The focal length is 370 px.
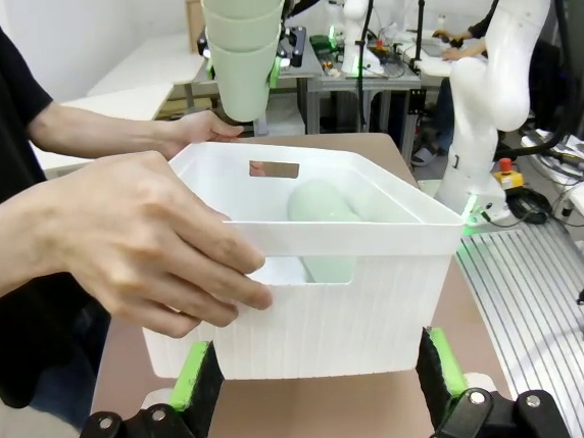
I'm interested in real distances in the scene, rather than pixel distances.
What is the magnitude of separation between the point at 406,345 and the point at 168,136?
1.430 feet

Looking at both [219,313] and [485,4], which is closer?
[219,313]

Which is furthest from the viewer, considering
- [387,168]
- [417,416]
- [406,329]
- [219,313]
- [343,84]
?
[343,84]

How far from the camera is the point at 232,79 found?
1.376ft

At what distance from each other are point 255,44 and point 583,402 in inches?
32.84

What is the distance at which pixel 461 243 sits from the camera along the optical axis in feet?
2.778

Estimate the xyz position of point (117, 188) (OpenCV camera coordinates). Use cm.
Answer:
(-8.6, -1.6, 16.9)

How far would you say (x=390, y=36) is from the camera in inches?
95.13

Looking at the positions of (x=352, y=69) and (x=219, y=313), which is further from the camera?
(x=352, y=69)

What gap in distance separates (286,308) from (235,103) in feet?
1.013

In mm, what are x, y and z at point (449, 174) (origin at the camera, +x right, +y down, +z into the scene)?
(399, -116, 878)

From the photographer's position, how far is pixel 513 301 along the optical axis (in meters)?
0.710

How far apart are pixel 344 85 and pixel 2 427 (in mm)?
2405

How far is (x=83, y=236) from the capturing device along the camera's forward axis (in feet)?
0.548

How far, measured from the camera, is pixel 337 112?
2594 mm

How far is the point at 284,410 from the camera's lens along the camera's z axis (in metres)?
0.435

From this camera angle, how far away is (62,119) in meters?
0.509
